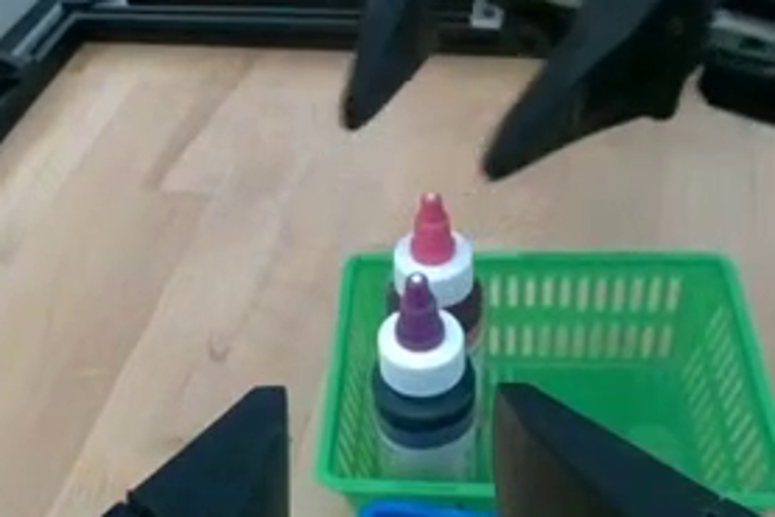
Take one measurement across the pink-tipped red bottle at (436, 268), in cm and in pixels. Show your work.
Real size ≈ 2.5 cm
Endpoints: (395, 268), (471, 268)
Size in the image = 471 - 395 = 76 px
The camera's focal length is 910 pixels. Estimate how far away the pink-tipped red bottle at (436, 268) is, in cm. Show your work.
Depth = focal length · real size / size in the image = 910 · 2.5 / 76 = 29.9 cm
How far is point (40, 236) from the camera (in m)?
0.50
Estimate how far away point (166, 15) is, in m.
0.62
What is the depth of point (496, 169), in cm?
25.4
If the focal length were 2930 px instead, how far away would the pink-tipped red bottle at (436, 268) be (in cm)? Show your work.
Depth = focal length · real size / size in the image = 2930 · 2.5 / 76 = 96.4 cm
